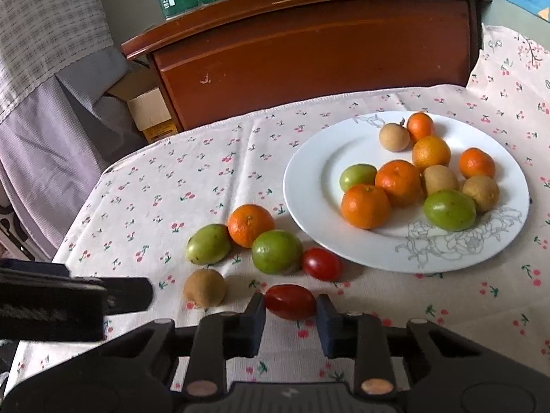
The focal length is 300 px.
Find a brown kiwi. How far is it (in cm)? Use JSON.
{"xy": [205, 288], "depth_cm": 17.6}
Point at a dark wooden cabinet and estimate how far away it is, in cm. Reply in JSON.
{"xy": [313, 49], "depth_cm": 32.0}
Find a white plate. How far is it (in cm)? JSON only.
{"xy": [316, 185], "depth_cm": 23.6}
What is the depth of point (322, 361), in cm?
14.6
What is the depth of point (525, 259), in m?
0.152
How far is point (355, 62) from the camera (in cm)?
33.1
